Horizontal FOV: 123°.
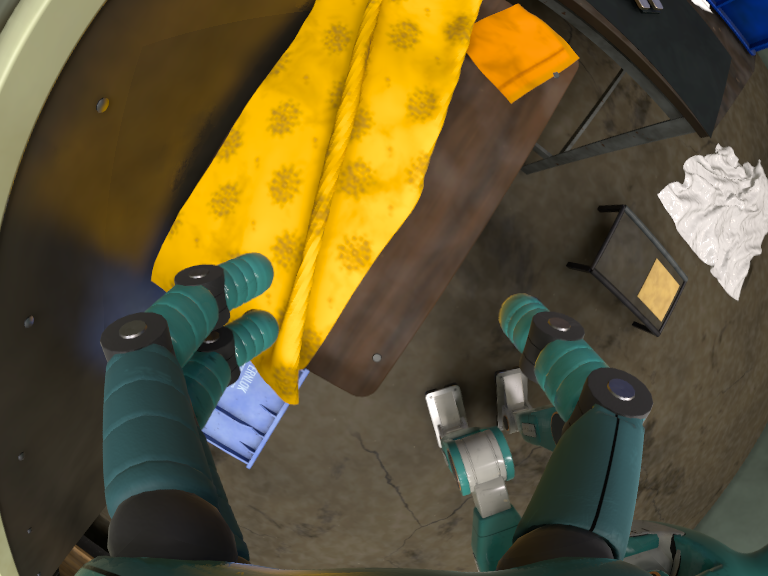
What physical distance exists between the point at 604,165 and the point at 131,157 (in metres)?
1.115

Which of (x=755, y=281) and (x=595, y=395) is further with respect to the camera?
(x=755, y=281)

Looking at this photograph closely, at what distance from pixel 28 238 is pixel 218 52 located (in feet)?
0.646

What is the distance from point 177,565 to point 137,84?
0.253 meters

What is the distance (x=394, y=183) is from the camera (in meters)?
0.320

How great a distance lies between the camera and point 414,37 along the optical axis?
0.966ft

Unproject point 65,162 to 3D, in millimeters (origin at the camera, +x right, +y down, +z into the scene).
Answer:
(-190, -75, 144)

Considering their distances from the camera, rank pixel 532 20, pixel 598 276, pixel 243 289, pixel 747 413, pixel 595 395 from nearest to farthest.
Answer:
pixel 595 395
pixel 243 289
pixel 532 20
pixel 598 276
pixel 747 413

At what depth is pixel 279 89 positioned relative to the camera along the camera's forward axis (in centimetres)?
29.8

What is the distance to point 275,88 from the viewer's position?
298 millimetres

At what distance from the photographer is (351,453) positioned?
986mm

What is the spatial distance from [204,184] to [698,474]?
2.290m

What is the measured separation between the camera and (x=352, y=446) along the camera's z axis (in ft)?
3.222

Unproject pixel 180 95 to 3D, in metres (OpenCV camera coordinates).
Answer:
(-0.156, -0.148, 0.216)

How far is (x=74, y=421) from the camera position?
0.916 feet

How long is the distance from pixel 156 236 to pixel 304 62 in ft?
0.746

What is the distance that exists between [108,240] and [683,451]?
6.573 ft

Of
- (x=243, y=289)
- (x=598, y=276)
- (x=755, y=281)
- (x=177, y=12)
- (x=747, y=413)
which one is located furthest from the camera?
(x=747, y=413)

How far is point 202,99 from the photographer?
0.811 ft

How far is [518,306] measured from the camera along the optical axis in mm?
120

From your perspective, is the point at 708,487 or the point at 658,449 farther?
the point at 708,487

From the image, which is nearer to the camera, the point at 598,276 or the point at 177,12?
the point at 177,12

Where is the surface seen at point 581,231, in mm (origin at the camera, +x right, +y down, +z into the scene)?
(568, -163, 912)
